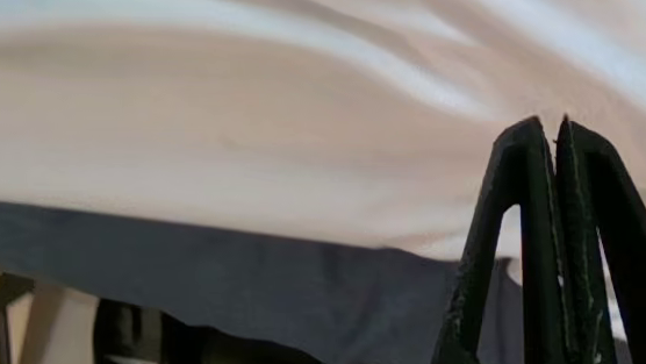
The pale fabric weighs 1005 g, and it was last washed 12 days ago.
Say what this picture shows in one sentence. It shows my black two-fingered gripper in front of a pale, softly folded fabric with a dark grey fabric-like strip beneath it.
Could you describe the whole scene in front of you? A pale, pinkish-white fabric with soft folds fills the upper part of the view, and a dark grey fabric-like band runs below its edge. My black gripper fingers are at the lower right, with their tips close together over the pale fabric. At the lower left there are blurry dark and beige shapes that are hard to make out.
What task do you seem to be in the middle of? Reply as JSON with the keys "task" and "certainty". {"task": "handling or arranging fabric", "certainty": "low"}
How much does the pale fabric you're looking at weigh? The pale fabric weighs 1005 g.
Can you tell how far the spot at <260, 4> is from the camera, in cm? Depth: 28.5 centimetres.
